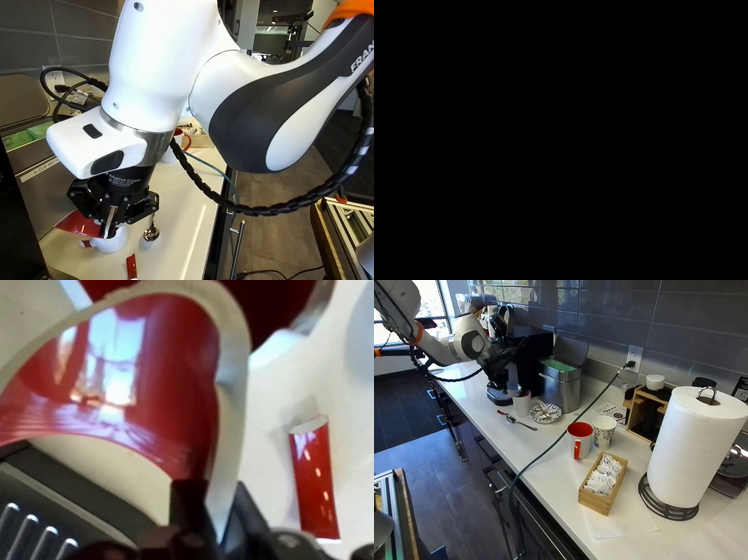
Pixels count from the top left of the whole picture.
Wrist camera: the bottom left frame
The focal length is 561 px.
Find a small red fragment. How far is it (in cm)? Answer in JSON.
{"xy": [314, 485], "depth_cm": 25.3}
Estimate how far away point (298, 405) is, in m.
0.255
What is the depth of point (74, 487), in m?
0.275
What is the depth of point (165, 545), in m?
0.132
